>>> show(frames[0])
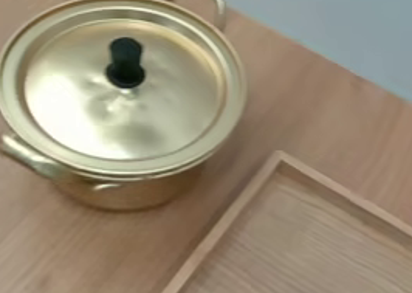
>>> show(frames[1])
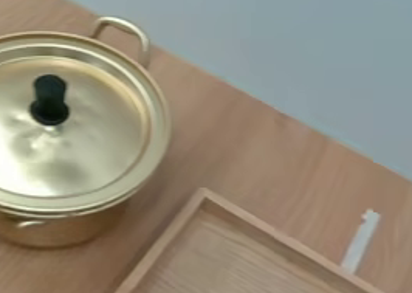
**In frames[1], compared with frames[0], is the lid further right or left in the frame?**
left

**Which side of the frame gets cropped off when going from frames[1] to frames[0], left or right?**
right

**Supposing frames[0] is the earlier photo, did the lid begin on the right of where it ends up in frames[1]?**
yes

